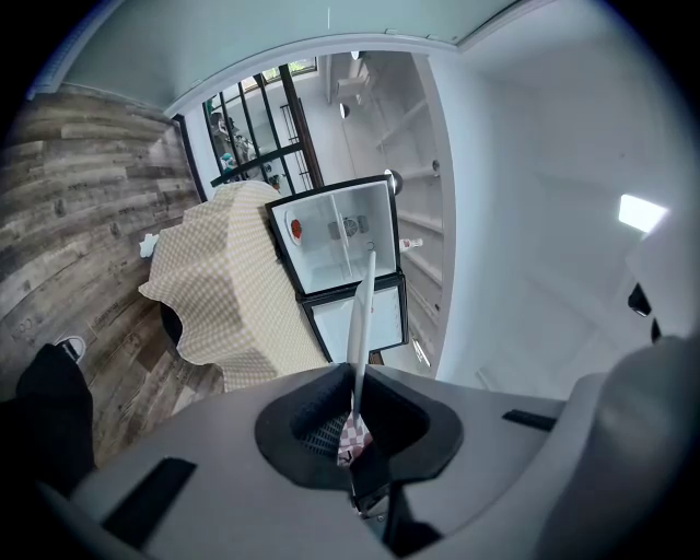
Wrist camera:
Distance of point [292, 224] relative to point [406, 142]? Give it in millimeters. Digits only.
4061

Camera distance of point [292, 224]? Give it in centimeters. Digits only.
65.9

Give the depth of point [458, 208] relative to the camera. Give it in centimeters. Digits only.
135.4

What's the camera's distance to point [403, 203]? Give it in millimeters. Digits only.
4447

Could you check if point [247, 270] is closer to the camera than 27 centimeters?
No

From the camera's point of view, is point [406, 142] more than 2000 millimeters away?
Yes

